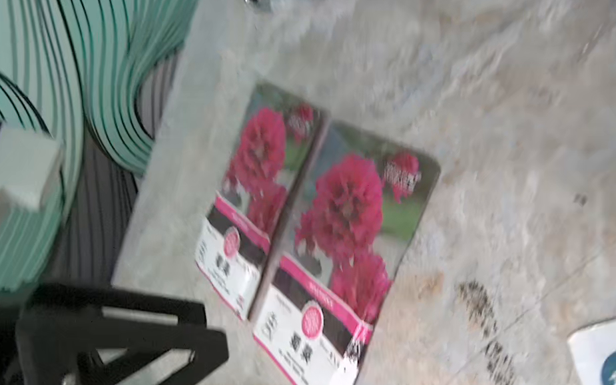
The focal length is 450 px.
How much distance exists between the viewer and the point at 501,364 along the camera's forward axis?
0.675ft

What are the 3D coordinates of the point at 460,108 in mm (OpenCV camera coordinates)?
(92, -47, 259)

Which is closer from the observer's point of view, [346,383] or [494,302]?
[494,302]

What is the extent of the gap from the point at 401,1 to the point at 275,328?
24.0 centimetres

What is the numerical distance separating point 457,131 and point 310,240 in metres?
0.132

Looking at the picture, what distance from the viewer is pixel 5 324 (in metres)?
0.197

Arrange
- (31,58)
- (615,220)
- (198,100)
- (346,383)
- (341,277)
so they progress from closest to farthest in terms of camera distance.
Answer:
(615,220), (346,383), (341,277), (198,100), (31,58)

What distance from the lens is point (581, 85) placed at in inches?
8.07

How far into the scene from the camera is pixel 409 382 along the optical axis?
0.805 feet

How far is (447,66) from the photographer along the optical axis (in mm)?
272

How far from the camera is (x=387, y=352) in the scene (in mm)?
262

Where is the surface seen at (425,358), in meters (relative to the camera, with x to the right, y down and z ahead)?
(0.067, 0.088, 0.240)

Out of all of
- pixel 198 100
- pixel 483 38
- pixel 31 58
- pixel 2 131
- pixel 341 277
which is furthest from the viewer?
pixel 31 58

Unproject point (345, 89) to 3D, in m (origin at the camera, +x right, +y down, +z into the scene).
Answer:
(0.031, -0.071, 0.341)

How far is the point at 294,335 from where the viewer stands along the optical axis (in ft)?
1.077

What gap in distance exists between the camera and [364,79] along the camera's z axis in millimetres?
328

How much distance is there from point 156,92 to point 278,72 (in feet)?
0.865

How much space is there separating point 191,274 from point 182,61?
0.239 meters

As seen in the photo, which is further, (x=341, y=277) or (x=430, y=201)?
(x=341, y=277)

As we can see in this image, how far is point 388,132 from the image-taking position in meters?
0.299

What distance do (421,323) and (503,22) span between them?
0.553ft

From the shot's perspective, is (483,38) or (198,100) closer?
(483,38)

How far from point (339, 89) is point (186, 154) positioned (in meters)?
0.230
